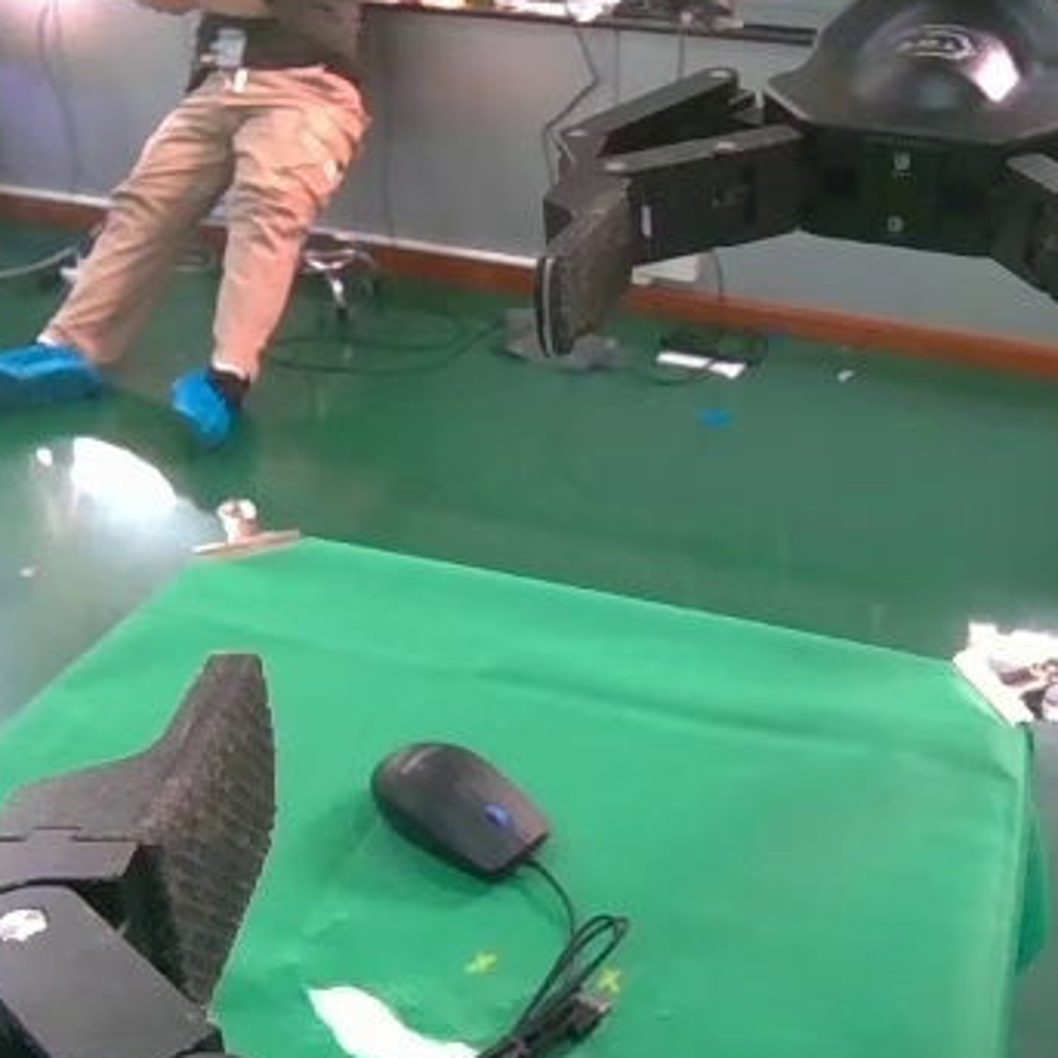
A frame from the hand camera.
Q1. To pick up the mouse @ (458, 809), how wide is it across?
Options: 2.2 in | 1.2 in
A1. 2.2 in

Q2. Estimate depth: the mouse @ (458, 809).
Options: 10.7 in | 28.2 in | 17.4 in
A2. 28.2 in

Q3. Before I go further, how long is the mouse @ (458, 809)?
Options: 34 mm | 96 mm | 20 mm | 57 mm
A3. 96 mm

